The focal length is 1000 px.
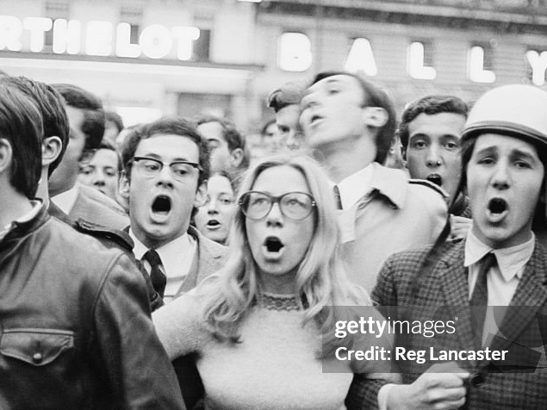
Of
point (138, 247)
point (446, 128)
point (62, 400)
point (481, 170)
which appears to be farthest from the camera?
point (446, 128)

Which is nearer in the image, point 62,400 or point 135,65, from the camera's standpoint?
point 62,400

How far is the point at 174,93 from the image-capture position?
26851mm

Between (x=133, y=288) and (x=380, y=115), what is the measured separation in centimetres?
175

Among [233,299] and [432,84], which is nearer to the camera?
[233,299]

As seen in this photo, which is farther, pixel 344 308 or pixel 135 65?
pixel 135 65

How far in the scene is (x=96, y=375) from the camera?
2.44m

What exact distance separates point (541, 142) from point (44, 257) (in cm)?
137

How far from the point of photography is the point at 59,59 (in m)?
26.3

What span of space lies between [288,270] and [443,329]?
493mm

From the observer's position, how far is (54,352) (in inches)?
91.4

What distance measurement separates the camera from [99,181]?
643 centimetres

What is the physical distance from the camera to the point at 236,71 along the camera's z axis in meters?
27.1

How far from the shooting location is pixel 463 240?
3.01 m

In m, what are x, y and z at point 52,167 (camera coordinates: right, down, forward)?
(-0.68, -0.12, 3.07)

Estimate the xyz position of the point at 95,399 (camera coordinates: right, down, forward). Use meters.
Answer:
(-0.44, 0.48, 2.44)

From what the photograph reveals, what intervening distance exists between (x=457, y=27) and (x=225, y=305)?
86.0 feet

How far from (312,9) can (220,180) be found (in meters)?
23.0

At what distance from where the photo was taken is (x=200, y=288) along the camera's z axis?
302 centimetres

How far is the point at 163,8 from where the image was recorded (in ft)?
89.6

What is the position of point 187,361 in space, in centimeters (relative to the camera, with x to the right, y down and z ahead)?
(-26, 47, 297)

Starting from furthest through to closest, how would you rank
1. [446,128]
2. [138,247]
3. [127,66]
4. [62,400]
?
[127,66] > [446,128] > [138,247] > [62,400]

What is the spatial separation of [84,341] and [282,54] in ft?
85.3
